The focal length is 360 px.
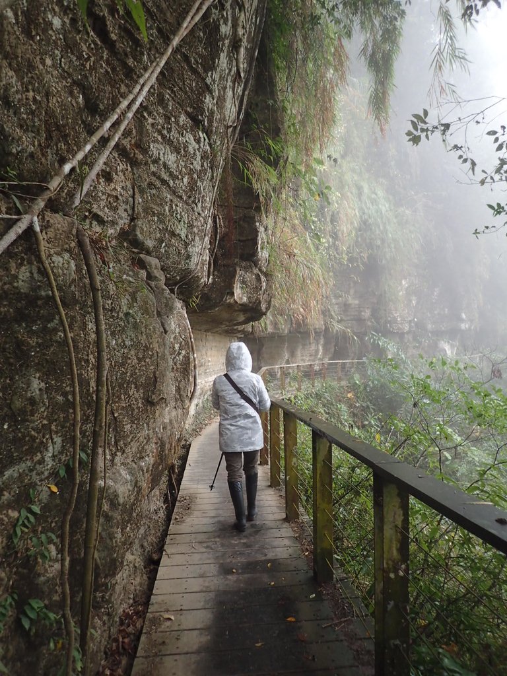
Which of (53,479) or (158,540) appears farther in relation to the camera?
(158,540)

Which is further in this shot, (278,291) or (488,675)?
(278,291)

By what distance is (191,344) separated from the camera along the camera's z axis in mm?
2912

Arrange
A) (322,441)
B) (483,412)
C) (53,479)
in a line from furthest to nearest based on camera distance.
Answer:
(483,412), (322,441), (53,479)

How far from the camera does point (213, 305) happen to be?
5.87 metres

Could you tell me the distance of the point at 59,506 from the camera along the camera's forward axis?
1618 mm

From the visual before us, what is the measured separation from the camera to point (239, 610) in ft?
7.21

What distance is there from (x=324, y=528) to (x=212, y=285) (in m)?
3.98

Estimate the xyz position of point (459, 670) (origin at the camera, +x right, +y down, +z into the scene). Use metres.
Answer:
(0.80, 1.29, 1.39)

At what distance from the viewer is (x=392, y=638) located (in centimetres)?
144

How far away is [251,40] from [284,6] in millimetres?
1058

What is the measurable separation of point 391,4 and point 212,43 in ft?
12.1

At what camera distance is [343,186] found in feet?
53.6

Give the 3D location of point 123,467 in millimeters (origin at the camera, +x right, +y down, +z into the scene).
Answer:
(-719, 715, 1979)

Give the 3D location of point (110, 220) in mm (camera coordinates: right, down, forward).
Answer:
(-871, -714, 2188)

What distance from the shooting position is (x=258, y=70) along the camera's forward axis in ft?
16.1

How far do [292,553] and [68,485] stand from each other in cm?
190

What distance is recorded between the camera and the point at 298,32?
15.1ft

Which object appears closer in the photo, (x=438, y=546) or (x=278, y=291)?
(x=438, y=546)

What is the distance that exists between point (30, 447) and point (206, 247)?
290 centimetres

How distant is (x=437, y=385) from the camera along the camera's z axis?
12992 millimetres

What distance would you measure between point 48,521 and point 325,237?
1487cm

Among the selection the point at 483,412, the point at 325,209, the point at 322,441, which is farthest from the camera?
the point at 325,209
